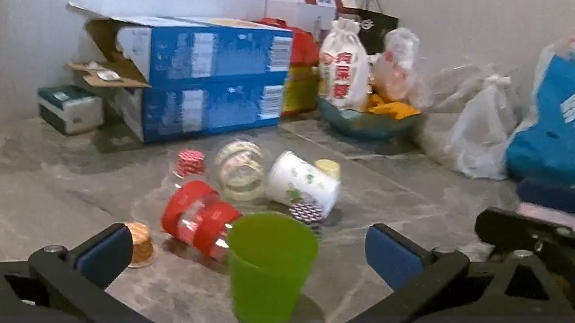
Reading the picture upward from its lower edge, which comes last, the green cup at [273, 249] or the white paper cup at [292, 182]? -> the white paper cup
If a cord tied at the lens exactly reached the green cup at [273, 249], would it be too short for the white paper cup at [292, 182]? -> yes
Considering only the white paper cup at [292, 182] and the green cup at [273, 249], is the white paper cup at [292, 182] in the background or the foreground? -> the background
